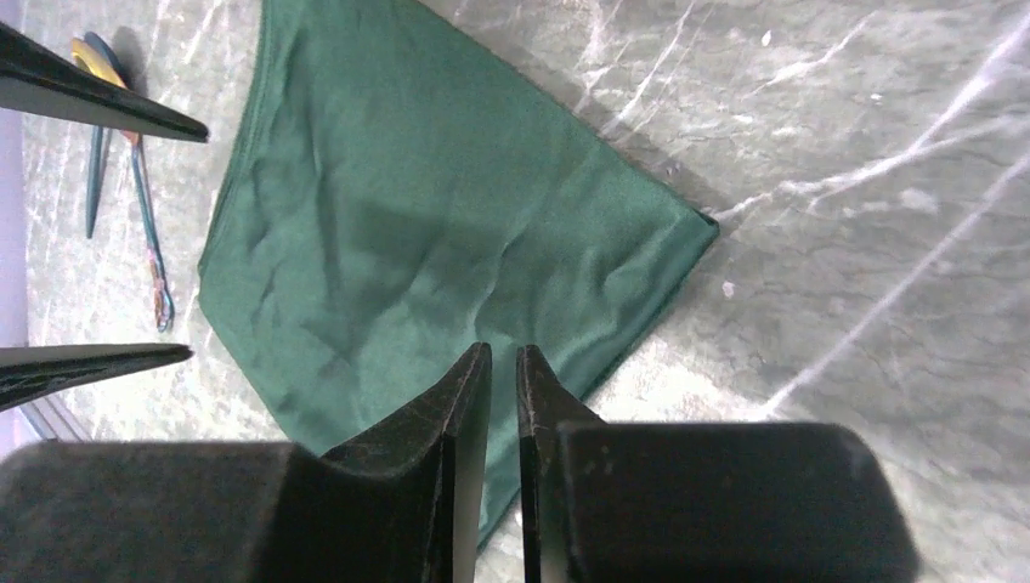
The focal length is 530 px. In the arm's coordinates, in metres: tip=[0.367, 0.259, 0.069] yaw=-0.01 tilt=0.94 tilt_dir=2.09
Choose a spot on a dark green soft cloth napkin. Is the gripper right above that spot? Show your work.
Dark green soft cloth napkin: pixel (437, 224)
Where the gripper would land: (595, 328)
Error right in the picture ≈ -0.076 m
Error up in the picture ≈ 0.039 m
Picture right, in the arm's axes = (cos(yaw), sin(yaw)) = (cos(-0.01), sin(-0.01)) = (1.000, -0.010)
Picture up, in the arm's axes = (-sin(yaw), cos(yaw)) = (0.010, 1.000)
Move = error right × picture right + error up × picture up = -0.076 × (1.000, -0.010) + 0.039 × (0.010, 1.000) = (-0.076, 0.040) m
New position = tip + move = (0.367, 0.259) + (-0.076, 0.040) = (0.291, 0.299) m
Distance to move = √((-0.076)² + 0.040²) = 0.086 m
Lined up (within 0.02 m)? 0.086 ≥ 0.02, so no
